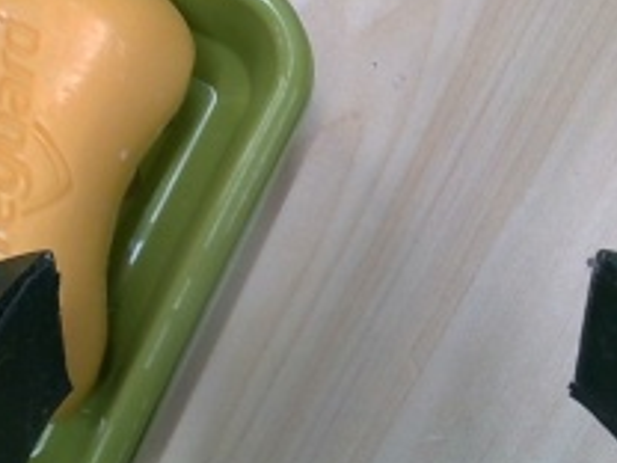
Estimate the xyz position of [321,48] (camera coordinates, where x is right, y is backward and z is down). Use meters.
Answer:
(0.003, -0.167, -0.047)

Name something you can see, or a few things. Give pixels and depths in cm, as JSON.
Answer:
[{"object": "orange soap bar", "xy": [13, 170], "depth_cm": 11.1}, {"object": "green dish", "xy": [250, 138], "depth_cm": 12.8}]

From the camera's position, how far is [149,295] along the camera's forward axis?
0.452ft

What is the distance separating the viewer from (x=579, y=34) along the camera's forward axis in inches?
7.18

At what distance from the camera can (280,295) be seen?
159mm

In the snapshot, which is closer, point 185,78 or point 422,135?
point 185,78

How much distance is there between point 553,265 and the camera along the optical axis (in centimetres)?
17.4

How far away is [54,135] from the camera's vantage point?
0.11 meters

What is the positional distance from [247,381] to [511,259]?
7.5 centimetres

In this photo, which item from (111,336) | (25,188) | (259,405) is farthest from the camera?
(259,405)

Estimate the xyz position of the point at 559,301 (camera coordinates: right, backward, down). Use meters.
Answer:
(0.065, -0.173, 0.018)

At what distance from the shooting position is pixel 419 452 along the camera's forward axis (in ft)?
0.53

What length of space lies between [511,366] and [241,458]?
2.86 inches

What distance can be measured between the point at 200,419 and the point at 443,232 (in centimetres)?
7.7

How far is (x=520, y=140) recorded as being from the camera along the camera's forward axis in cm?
17.6

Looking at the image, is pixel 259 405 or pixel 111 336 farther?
pixel 259 405

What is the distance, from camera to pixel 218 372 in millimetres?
154

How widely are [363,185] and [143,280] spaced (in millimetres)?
60
